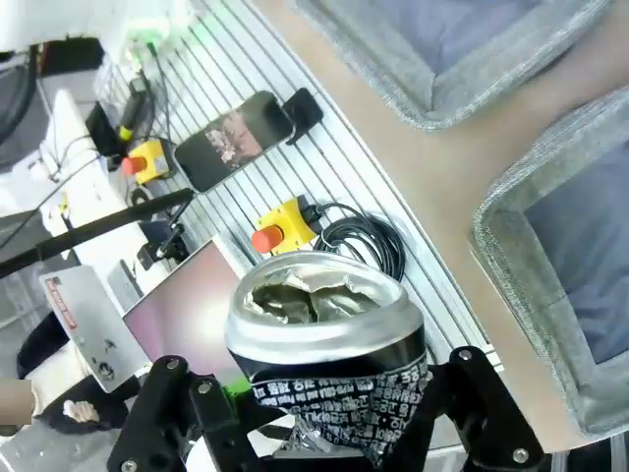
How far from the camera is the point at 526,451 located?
0.232ft

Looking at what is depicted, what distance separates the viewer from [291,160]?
56.8 centimetres

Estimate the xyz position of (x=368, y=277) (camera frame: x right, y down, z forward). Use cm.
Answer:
(1.7, 1.1, 11.2)

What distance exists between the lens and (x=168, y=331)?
737mm

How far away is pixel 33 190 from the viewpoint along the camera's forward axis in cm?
83.4

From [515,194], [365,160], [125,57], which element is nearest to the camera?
[515,194]

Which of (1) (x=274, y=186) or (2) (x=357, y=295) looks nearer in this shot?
(2) (x=357, y=295)

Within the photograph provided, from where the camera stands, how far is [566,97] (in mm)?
235

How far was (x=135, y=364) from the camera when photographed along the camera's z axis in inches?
32.71

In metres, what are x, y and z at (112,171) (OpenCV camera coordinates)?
(-0.462, -0.163, 0.714)

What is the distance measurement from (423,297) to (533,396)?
0.235 metres

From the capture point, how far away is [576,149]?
239 millimetres

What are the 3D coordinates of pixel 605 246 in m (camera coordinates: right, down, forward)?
(0.269, 0.003, 0.252)

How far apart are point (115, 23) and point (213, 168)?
39.0cm

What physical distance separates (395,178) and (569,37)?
219mm

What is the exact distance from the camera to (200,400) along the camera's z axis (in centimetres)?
9.5

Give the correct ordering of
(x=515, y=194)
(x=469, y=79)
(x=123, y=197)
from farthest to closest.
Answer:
1. (x=123, y=197)
2. (x=515, y=194)
3. (x=469, y=79)

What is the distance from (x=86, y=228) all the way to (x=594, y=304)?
23.88 inches

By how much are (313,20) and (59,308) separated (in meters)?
0.856

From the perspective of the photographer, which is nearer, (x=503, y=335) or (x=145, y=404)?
(x=145, y=404)

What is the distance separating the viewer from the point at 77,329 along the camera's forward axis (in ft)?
2.388

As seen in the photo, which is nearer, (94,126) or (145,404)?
(145,404)

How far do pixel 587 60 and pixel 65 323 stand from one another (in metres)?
1.039
